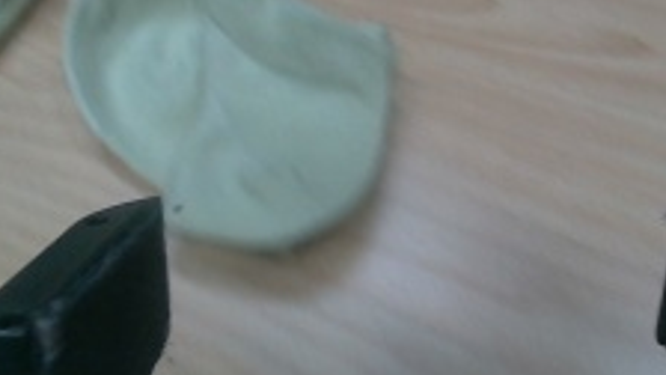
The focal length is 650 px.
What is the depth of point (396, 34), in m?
0.206
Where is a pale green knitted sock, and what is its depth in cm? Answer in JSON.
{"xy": [230, 84], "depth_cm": 18.8}
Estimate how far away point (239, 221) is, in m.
0.165
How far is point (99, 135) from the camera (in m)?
0.186
